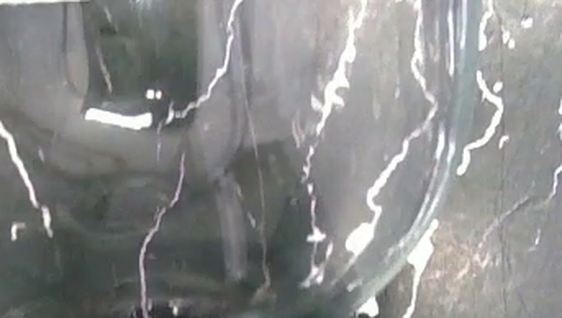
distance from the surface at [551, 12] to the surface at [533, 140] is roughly 2.4 centimetres
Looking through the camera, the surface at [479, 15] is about 14.3 centimetres away.
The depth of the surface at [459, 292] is 15.4 centimetres.
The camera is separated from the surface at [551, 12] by 14.3 centimetres.
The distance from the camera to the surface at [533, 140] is 14.8 centimetres.
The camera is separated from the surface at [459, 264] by 15.3 centimetres.
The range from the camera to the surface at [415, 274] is 15.3 centimetres.
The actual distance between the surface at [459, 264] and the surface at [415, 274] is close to 0.9 centimetres.
